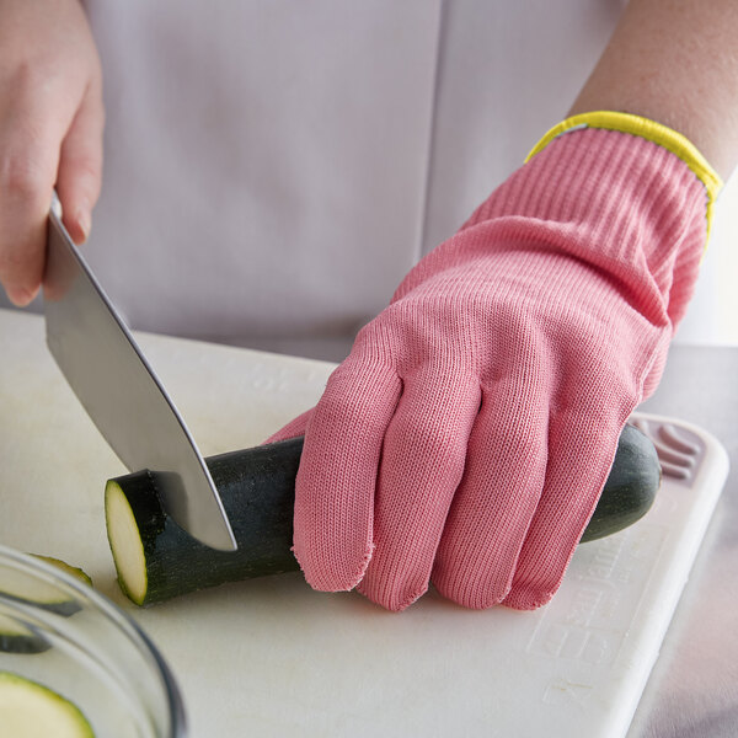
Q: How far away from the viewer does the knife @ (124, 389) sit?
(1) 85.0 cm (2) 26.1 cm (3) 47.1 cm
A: 3
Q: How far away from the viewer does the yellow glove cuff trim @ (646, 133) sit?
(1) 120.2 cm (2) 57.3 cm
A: 2
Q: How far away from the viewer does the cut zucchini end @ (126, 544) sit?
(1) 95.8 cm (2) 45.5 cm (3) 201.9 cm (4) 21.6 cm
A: 2
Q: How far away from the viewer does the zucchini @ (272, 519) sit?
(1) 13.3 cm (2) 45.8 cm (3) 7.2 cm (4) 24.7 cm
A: 2
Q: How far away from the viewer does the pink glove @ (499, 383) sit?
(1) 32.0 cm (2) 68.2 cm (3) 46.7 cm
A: 3
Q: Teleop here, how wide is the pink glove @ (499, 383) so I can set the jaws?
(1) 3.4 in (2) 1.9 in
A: 1
